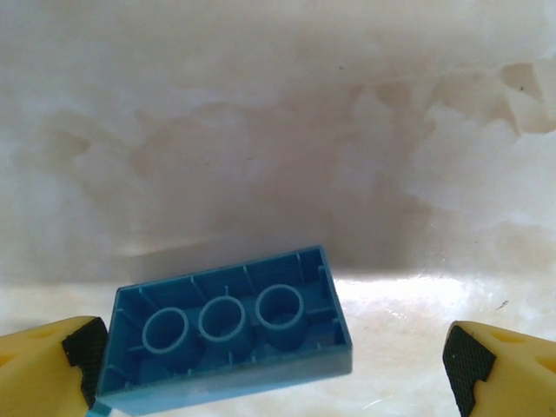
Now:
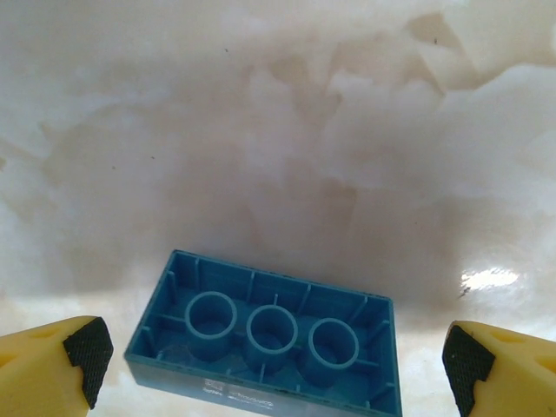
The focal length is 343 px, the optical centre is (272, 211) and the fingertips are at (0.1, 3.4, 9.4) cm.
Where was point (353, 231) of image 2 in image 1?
[421, 244]
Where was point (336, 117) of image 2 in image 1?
[427, 143]
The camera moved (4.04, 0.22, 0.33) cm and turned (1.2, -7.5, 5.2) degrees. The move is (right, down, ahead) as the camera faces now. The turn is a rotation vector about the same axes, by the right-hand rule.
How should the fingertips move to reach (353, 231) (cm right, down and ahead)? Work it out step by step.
Match in image 1: (421, 244)
Lens distortion: small
Corrected for the turn = (421, 244) rotated by (-1.2, 7.5, -5.2) degrees = (481, 237)
Disparity in x = 481 - 353 = 128 px
Pixels from centre = 481 - 272 = 209 px
Depth = (focal length × move right - pixels from centre × move ahead) / disparity = (343 × 4.04 - 209 × 0.33) / 128 = (1385.72 - 68.97) / 128 = 1316.75 / 128 = 10.3 cm
Right of the camera = (x - centre x) × depth / focal length = (353 - 272) × 10.3 / 343 = 2.4 cm
Down from the camera = (y - centre y) × depth / focal length = (231 - 211) × 10.3 / 343 = 0.6 cm
From the fingertips = (right, down, depth) - fingertips = (2.4, 0.6, 10.3) - (0.1, 3.4, 9.4) = (2.3, -2.8, 0.9) cm
Between the fingers? no
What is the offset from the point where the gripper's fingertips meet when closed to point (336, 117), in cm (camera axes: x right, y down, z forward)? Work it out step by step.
Match in image 1: (427, 143)
Lens distortion: small
Corrected for the turn = (427, 143) rotated by (-1.2, 7.5, -5.2) degrees = (477, 129)
Disparity in x = 477 - 336 = 141 px
Pixels from centre = 477 - 272 = 205 px
Depth = (focal length × move right - pixels from centre × move ahead) / disparity = (343 × 4.04 - 205 × 0.33) / 141 = (1385.72 - 67.65) / 141 = 1318.07 / 141 = 9.3 cm
Right of the camera = (x - centre x) × depth / focal length = (336 - 272) × 9.3 / 343 = 1.7 cm
Down from the camera = (y - centre y) × depth / focal length = (117 - 211) × 9.3 / 343 = -2.5 cm
From the fingertips = (right, down, depth) - fingertips = (1.7, -2.5, 9.3) - (0.1, 3.4, 9.4) = (1.6, -5.9, -0.1) cm
Between the fingers? no
